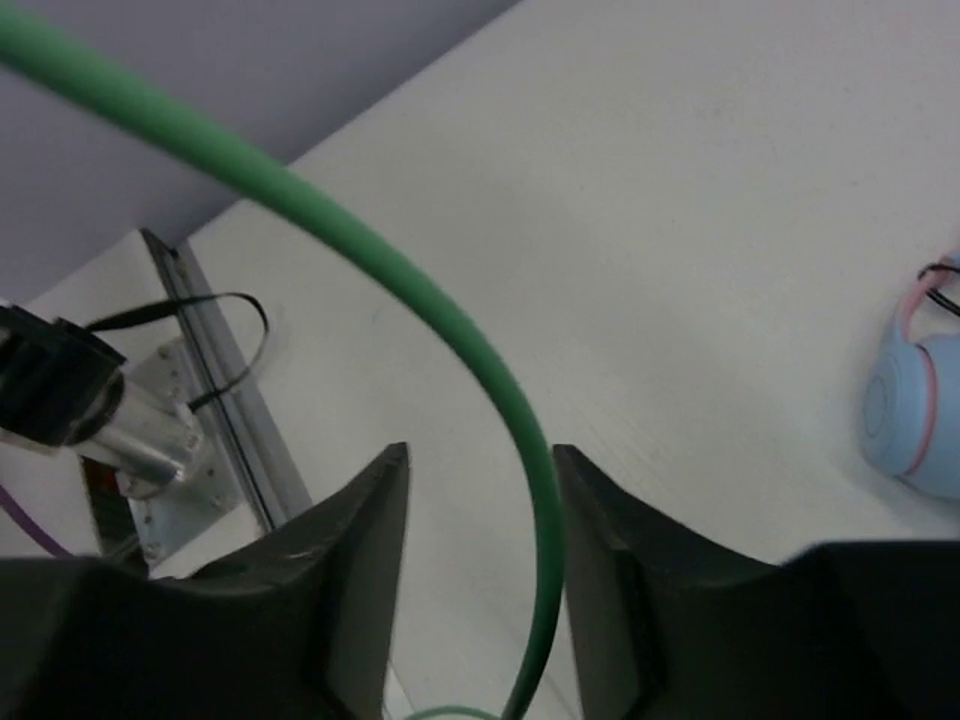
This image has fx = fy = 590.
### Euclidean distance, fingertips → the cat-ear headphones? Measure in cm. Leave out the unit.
24.2

